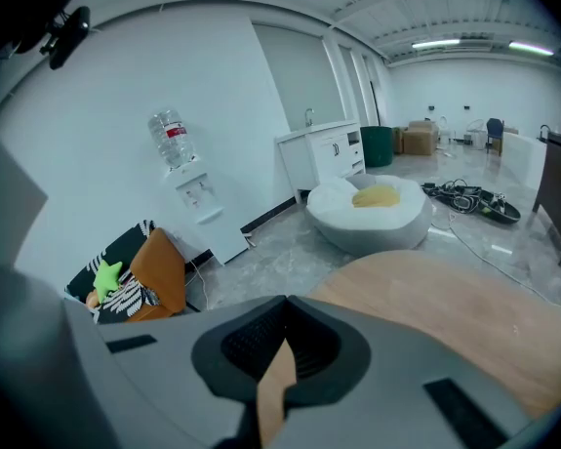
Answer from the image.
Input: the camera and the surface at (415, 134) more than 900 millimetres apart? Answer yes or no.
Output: Yes
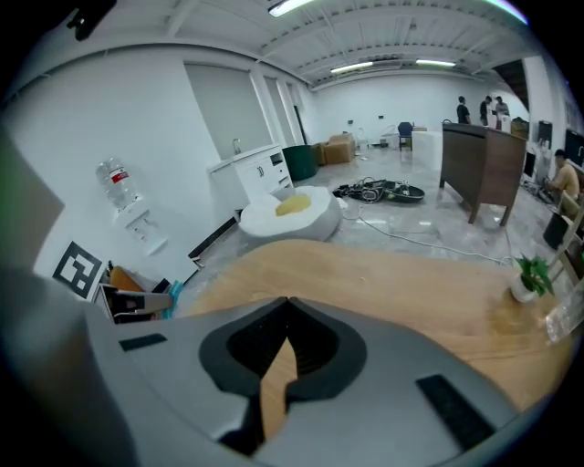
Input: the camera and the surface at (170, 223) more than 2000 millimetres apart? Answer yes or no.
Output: No
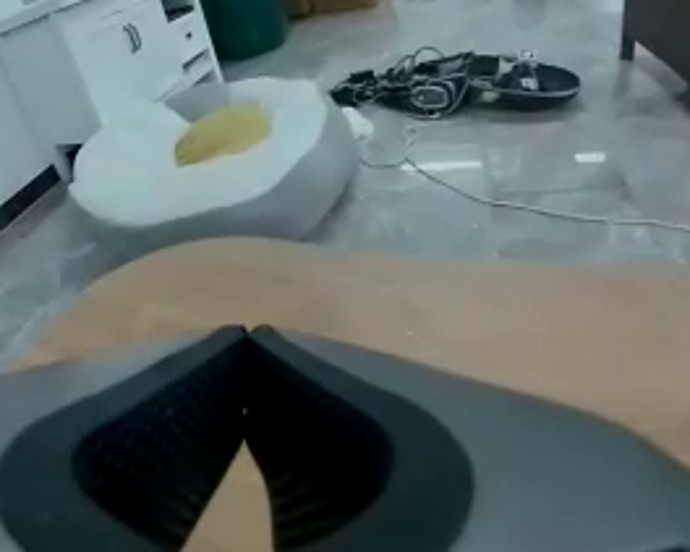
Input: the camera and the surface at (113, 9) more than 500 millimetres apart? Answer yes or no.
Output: Yes
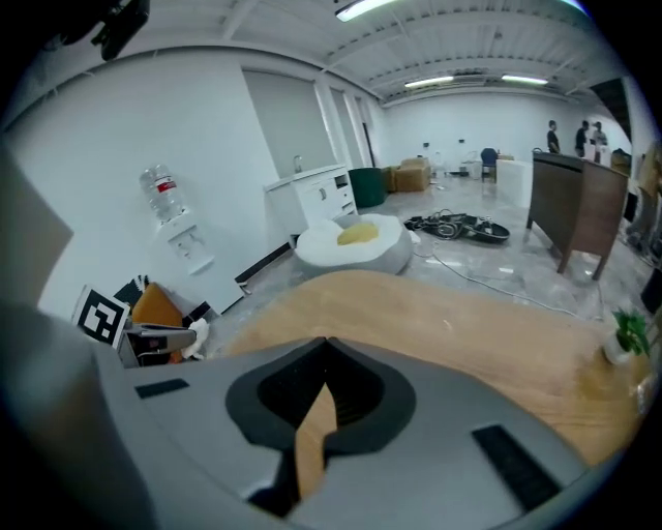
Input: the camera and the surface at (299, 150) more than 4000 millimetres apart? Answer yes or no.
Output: No
